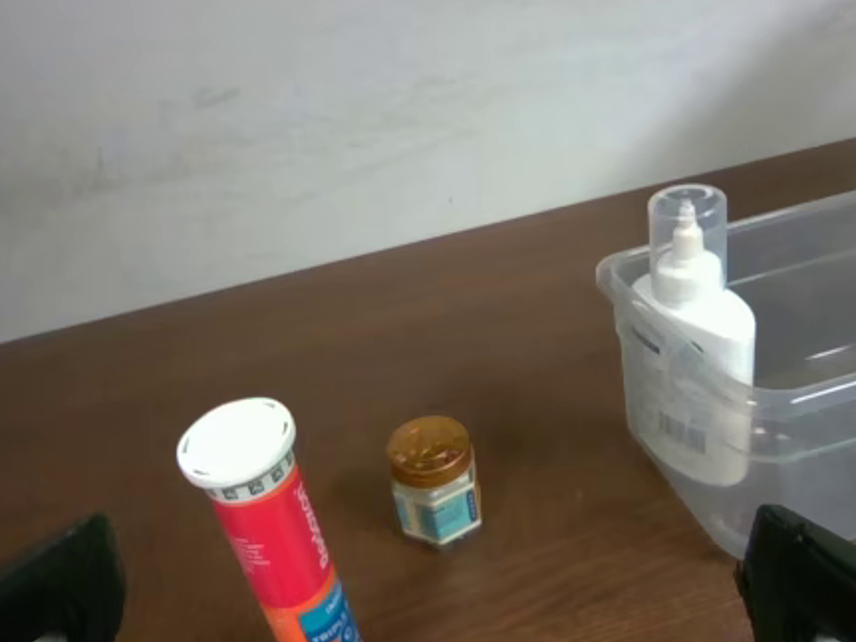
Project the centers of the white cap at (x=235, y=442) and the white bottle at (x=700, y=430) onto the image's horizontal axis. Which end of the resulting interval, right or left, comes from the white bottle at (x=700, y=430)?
Right.
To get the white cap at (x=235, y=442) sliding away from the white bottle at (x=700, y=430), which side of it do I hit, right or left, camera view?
Right.
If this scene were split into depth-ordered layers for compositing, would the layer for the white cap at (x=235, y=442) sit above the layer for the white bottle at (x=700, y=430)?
Yes.
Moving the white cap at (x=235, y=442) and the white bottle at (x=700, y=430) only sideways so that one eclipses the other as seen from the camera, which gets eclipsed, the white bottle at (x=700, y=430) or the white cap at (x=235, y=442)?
The white bottle.
